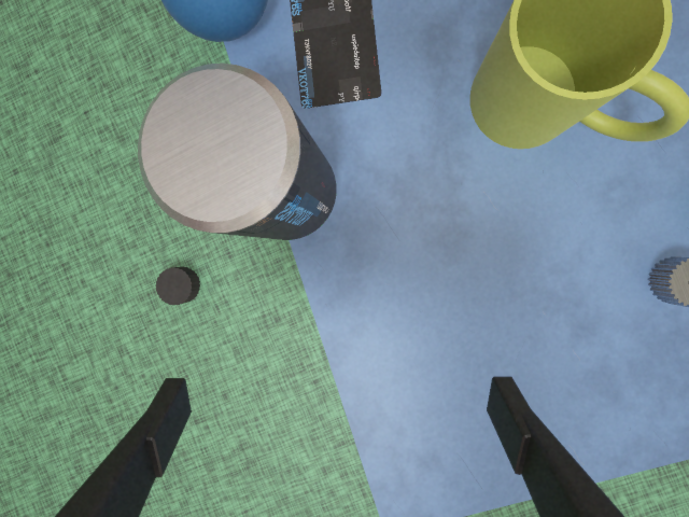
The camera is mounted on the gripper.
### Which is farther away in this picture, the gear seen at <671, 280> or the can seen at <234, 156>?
the gear

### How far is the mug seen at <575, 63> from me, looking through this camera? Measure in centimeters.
24.6 centimeters

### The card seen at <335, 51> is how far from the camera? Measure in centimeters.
27.3 centimeters

